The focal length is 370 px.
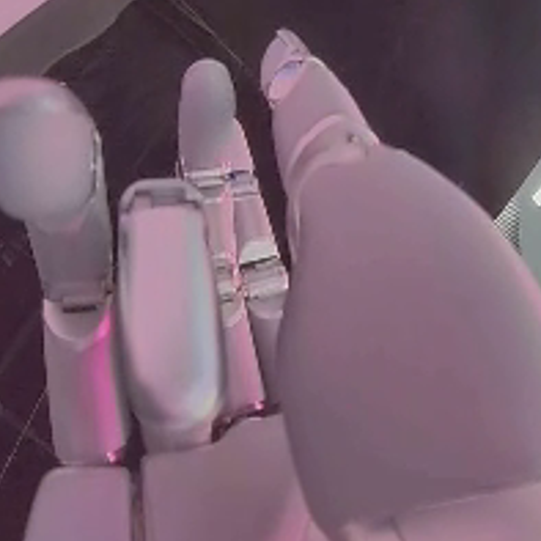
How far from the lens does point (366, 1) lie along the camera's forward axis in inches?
34.90

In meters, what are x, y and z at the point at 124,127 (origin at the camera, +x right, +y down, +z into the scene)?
(-0.342, -0.250, 0.801)

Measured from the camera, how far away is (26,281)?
2.175 ft

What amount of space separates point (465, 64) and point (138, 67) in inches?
37.04

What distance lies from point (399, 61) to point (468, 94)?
0.253m

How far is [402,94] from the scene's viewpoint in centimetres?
103.0

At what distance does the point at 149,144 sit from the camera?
32.86 inches

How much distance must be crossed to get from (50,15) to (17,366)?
0.600 metres

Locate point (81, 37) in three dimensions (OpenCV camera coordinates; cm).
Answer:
(-17.6, -15.7, 28.4)

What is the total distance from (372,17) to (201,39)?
486 millimetres

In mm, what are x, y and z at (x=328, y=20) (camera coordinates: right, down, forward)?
(151, -560, 930)

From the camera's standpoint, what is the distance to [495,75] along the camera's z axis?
3.110ft

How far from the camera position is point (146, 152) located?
82.9cm

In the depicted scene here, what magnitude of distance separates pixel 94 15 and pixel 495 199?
1355 millimetres

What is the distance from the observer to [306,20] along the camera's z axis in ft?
3.063

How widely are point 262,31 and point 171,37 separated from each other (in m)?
0.255

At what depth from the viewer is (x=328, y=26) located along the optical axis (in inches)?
36.94

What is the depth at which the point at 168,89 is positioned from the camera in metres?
0.867
